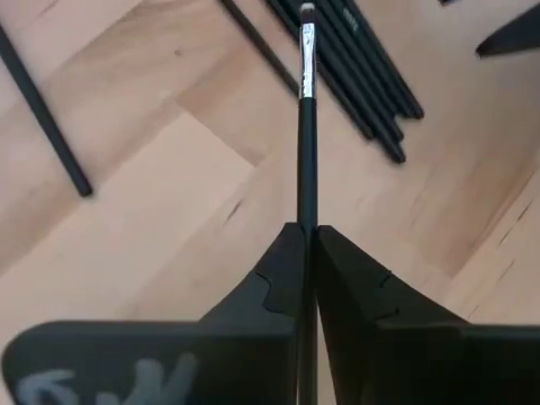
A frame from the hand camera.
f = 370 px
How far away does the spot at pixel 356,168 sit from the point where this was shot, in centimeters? Approximately 15.7cm
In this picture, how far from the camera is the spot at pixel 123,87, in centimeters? Approximately 15.7cm
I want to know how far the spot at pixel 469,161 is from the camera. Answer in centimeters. Approximately 16.3cm
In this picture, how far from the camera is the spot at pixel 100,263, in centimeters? Approximately 13.9cm
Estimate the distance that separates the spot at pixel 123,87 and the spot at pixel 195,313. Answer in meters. Approximately 0.099m
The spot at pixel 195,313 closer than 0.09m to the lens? No
